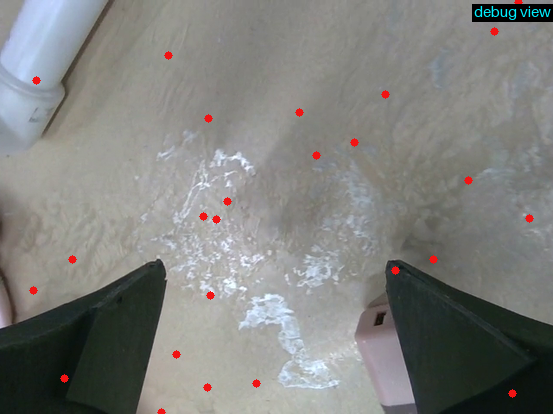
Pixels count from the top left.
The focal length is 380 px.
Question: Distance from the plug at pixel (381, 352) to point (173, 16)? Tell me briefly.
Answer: Best guess: 16.6 centimeters.

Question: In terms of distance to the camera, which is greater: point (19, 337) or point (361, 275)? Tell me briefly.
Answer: Point (361, 275), I'd say.

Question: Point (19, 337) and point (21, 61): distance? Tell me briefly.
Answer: Straight line: 14.2 centimeters.

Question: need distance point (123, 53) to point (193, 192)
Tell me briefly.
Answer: Around 7.3 centimeters, point to point.

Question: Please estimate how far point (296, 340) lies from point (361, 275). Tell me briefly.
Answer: 4.9 centimeters or so.

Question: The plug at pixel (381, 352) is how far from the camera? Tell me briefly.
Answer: 14.4 centimeters or so.

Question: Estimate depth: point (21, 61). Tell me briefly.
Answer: About 16.7 centimeters.

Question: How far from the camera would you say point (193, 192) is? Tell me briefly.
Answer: Somewhere near 18.3 centimeters.

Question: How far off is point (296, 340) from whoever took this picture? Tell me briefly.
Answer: Looks like 18.4 centimeters.

